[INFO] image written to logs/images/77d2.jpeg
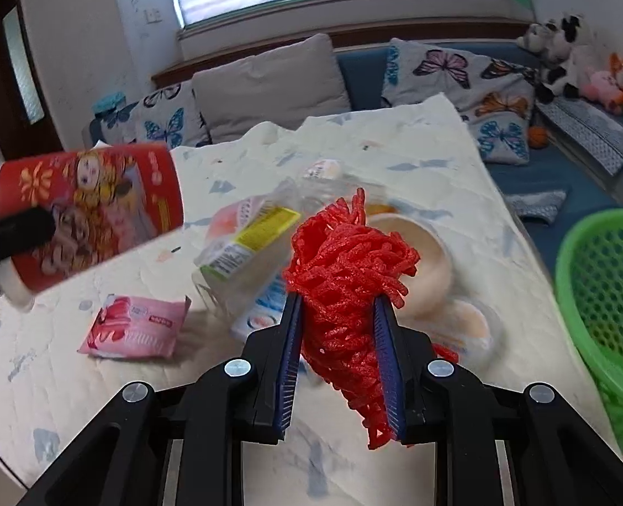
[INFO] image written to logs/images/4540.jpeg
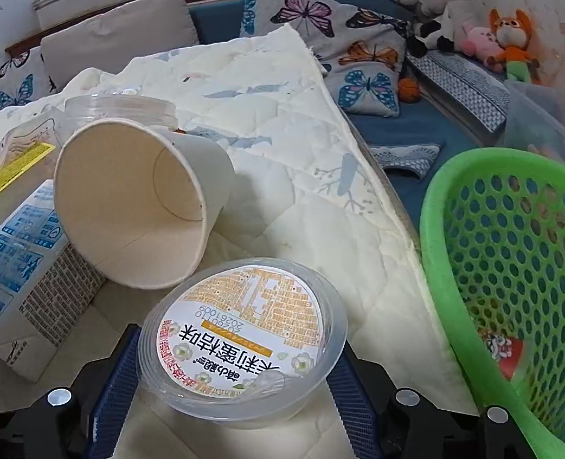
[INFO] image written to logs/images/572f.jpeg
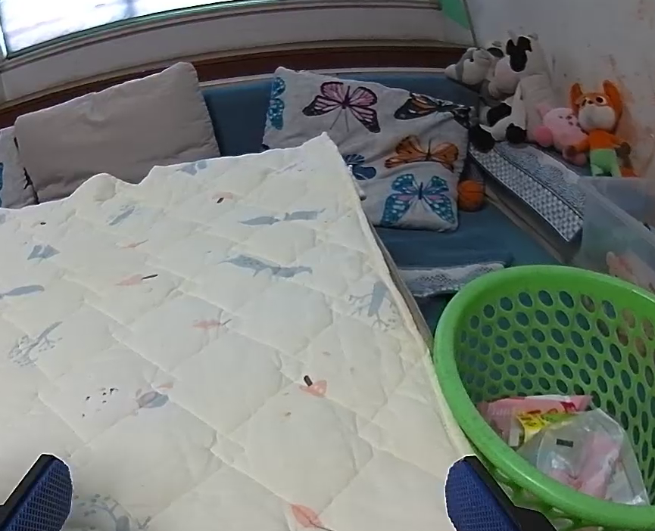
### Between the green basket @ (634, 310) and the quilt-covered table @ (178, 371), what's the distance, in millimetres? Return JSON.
{"result_mm": 407}

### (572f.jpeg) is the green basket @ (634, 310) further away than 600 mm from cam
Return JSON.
{"result": false}

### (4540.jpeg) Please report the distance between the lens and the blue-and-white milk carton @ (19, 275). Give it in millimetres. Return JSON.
{"result_mm": 118}

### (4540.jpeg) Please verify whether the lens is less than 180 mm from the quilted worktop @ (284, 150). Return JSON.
{"result": false}

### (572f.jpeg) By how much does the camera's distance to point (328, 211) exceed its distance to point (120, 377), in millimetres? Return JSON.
{"result_mm": 227}

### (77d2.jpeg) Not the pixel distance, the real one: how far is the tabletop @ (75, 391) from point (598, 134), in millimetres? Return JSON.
{"result_mm": 1291}

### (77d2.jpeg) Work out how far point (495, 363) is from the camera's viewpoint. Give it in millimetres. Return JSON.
{"result_mm": 210}

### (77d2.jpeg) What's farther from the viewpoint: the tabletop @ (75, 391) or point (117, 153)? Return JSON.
{"result": "tabletop @ (75, 391)"}

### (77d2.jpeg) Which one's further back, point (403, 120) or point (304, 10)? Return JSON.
{"result": "point (304, 10)"}

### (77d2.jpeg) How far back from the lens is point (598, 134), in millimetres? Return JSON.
{"result_mm": 716}

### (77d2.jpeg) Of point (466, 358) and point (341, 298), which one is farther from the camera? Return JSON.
{"result": "point (466, 358)"}

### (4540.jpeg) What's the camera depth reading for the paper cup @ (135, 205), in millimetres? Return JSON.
{"result_mm": 146}

